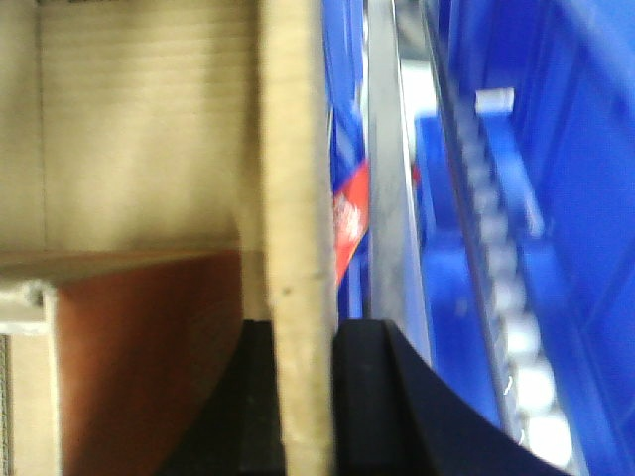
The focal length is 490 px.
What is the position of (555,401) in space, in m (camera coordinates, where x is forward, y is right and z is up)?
(0.334, 0.161, -0.121)

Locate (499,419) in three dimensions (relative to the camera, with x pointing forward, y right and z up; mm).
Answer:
(335, 124, -135)

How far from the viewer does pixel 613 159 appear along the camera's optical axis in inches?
12.27

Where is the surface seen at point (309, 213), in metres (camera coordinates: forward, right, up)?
(0.072, -0.001, 0.001)

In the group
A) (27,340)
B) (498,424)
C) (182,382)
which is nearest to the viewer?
(182,382)

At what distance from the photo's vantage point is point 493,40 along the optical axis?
0.49 meters

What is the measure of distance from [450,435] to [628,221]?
0.959ft

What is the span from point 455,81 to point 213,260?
0.46 meters

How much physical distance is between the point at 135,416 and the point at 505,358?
11.65 inches

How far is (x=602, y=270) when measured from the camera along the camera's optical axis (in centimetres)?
32.8

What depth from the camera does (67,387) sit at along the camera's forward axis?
105 mm

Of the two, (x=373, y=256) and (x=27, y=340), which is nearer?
(x=27, y=340)

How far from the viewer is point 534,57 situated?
43.8 cm

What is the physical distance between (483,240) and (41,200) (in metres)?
0.35

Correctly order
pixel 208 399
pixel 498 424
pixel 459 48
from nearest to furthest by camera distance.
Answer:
pixel 208 399 < pixel 498 424 < pixel 459 48

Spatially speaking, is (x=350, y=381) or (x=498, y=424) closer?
(x=350, y=381)

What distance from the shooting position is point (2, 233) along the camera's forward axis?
0.26m

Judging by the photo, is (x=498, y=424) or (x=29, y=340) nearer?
(x=29, y=340)

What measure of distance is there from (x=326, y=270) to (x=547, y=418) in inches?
12.57

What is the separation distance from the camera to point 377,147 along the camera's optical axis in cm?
47.2

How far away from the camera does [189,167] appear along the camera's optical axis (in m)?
0.26

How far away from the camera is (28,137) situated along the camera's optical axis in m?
0.27

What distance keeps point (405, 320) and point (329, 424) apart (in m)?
0.30
